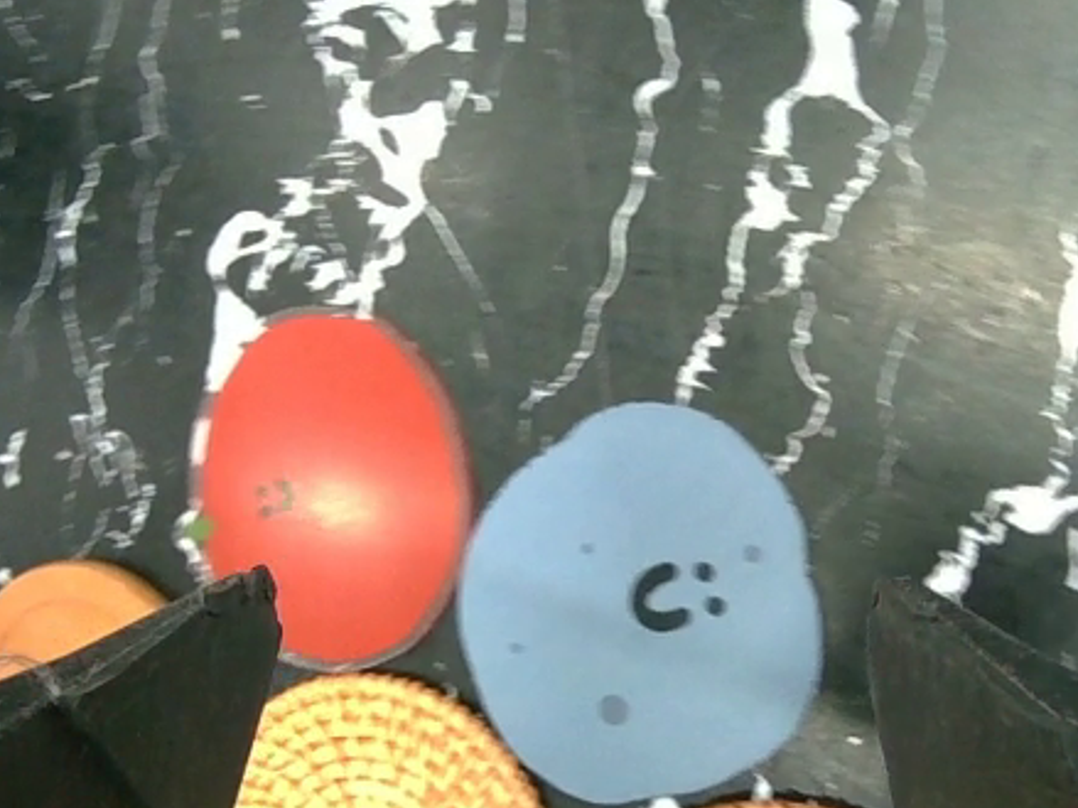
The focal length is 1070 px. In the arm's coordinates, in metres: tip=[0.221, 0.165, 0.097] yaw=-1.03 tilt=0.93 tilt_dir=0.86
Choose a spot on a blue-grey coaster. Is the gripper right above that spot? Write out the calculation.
Blue-grey coaster: pixel (634, 590)
Where the gripper would land: (726, 551)
Offset right in the picture ≈ -0.021 m
Offset up in the picture ≈ -0.010 m
Picture right, in the arm's axes = (cos(yaw), sin(yaw)) = (cos(-1.03), sin(-1.03)) = (0.515, -0.857)
Picture up, in the arm's axes = (-sin(yaw), cos(yaw)) = (0.857, 0.515)
Move = offset right * picture right + offset up * picture up = -0.021 * (0.515, -0.857) + (-0.010) * (0.857, 0.515) = (-0.019, 0.013) m
New position = tip + move = (0.221, 0.165) + (-0.019, 0.013) = (0.202, 0.178) m
Length of the move = sqrt((-0.019)^2 + 0.013^2) = 0.023 m
Lined up (within 0.02 m)? 0.023 >= 0.02, so no
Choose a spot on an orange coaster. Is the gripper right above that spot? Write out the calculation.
Orange coaster: pixel (69, 602)
Where the gripper would land: (726, 551)
Offset right in the picture ≈ -0.180 m
Offset up in the picture ≈ -0.019 m
Picture right, in the arm's axes = (cos(yaw), sin(yaw)) = (cos(-1.03), sin(-1.03)) = (0.515, -0.857)
Picture up, in the arm's axes = (-sin(yaw), cos(yaw)) = (0.857, 0.515)
Move = offset right * picture right + offset up * picture up = -0.180 * (0.515, -0.857) + (-0.019) * (0.857, 0.515) = (-0.109, 0.144) m
New position = tip + move = (0.221, 0.165) + (-0.109, 0.144) = (0.112, 0.309) m
Length of the move = sqrt((-0.109)^2 + 0.144^2) = 0.181 m
Lined up (within 0.02 m)? 0.181 >= 0.02, so no
